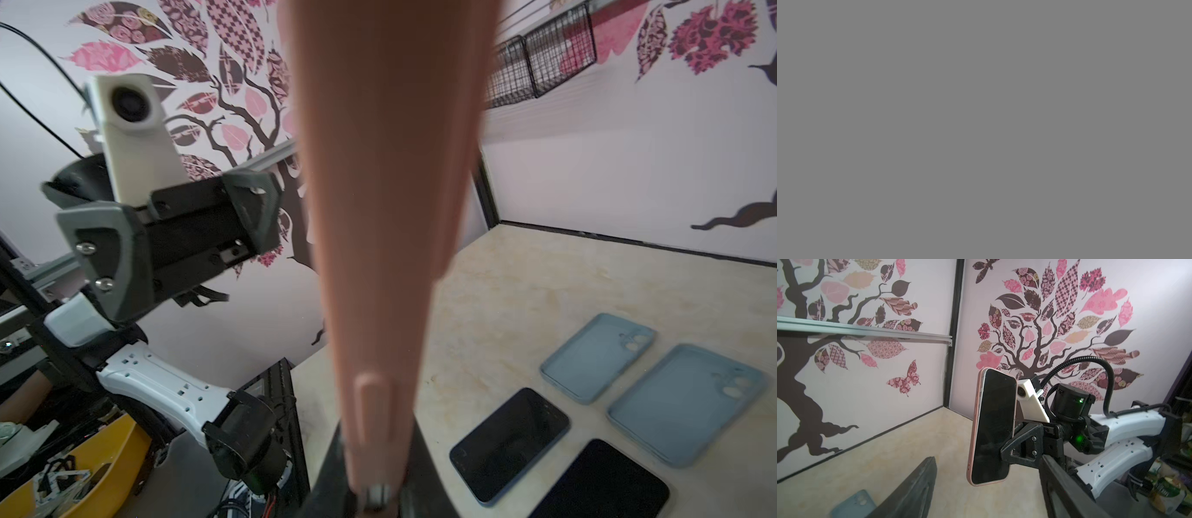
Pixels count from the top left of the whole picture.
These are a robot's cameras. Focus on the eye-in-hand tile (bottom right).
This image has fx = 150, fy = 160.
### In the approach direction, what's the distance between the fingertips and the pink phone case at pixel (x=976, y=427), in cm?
Roughly 8.6 centimetres ahead of the tips.

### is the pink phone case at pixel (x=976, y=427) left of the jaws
yes

